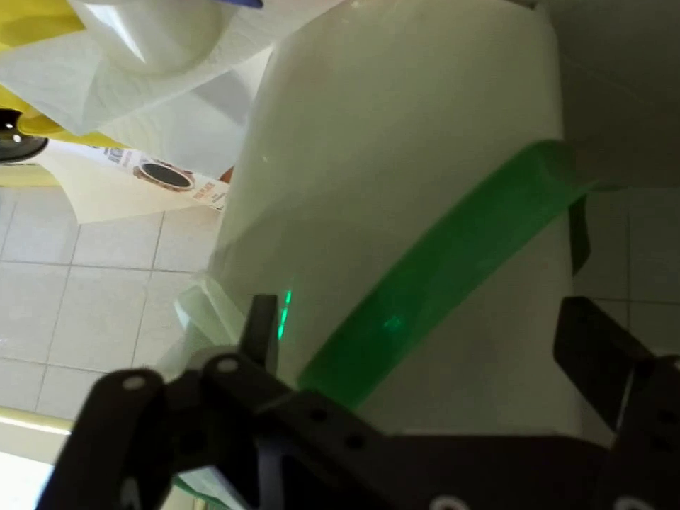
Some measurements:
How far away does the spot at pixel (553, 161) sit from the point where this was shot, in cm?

Somewhere near 17.2 centimetres.

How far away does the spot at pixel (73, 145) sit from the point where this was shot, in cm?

Somewhere near 45.3 centimetres.

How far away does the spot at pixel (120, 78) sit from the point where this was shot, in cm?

Somewhere near 23.2 centimetres.

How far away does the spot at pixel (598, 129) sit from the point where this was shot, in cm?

Somewhere near 34.5 centimetres.

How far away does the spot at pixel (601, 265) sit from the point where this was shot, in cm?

Somewhere near 41.1 centimetres.

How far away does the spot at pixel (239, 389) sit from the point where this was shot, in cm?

Somewhere near 10.4 centimetres.

